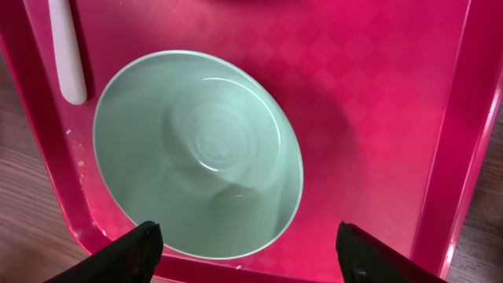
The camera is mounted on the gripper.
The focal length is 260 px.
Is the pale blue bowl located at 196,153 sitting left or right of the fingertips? left
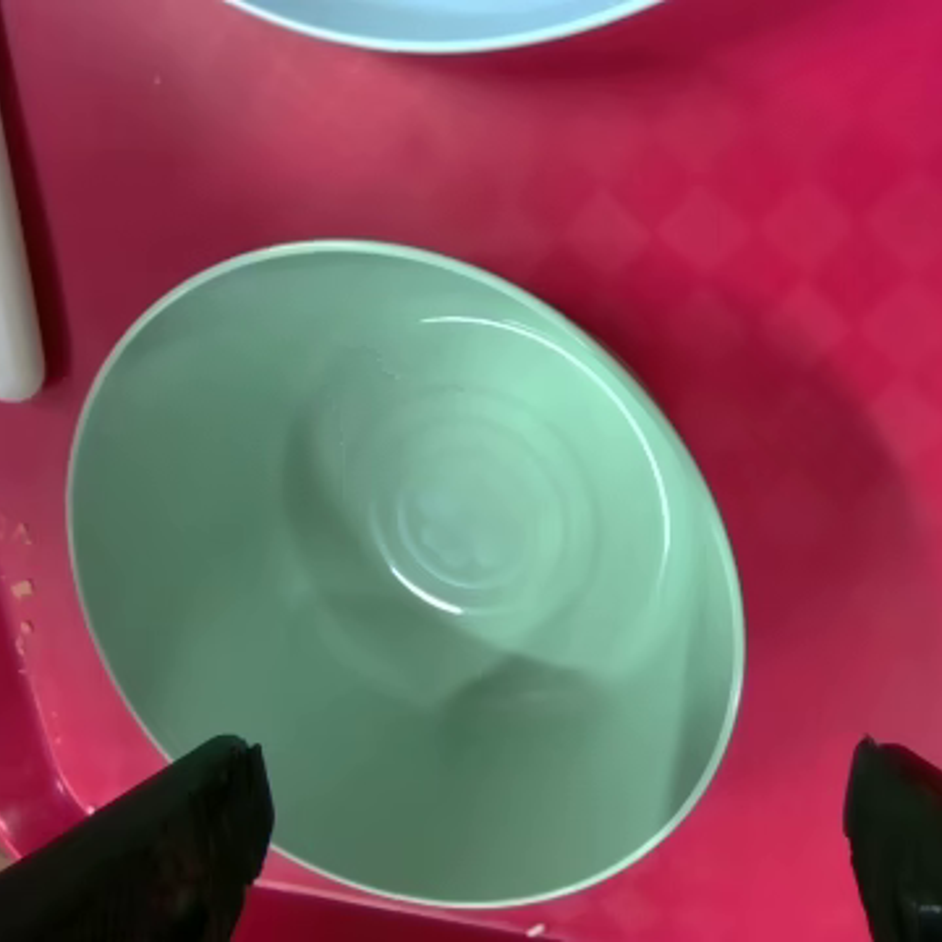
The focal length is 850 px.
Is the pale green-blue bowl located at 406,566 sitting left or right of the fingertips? left
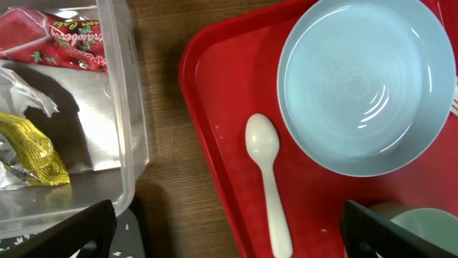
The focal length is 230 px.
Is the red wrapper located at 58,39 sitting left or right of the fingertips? left
